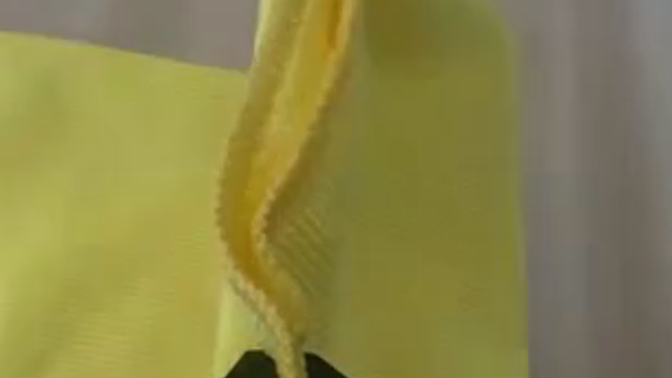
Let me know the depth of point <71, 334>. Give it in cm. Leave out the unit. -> 18.3
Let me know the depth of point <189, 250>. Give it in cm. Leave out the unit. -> 20.5
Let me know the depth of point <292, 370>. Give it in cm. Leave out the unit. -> 9.7
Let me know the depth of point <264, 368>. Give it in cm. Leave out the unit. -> 9.7
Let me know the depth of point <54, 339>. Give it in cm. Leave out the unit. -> 18.1
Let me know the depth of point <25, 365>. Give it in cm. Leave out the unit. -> 17.6
